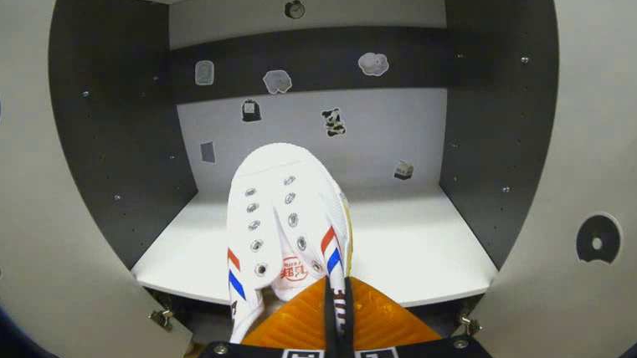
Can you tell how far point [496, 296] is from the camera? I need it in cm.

22.8 centimeters.

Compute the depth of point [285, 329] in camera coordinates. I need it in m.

0.093 meters.

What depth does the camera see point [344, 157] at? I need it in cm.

46.8 centimeters.

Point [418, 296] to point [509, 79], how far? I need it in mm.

289 millimeters.

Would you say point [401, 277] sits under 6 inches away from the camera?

Nope.

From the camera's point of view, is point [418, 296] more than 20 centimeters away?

Yep.

